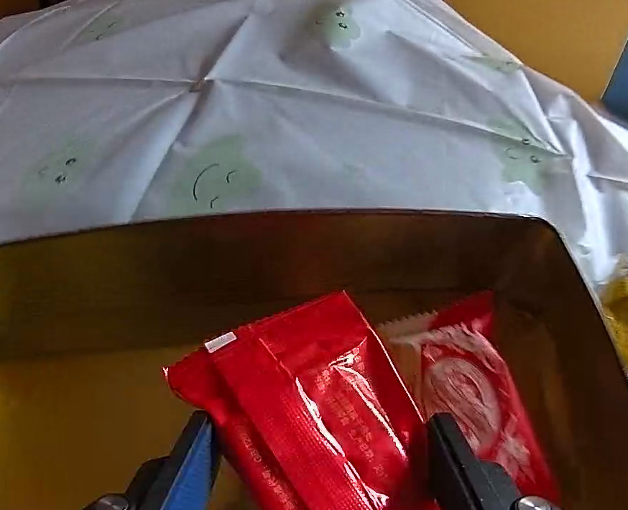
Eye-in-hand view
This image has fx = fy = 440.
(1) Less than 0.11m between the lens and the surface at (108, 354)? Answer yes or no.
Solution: No
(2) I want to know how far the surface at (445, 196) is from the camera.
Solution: 0.225m
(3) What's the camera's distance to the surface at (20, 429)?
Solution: 0.135m
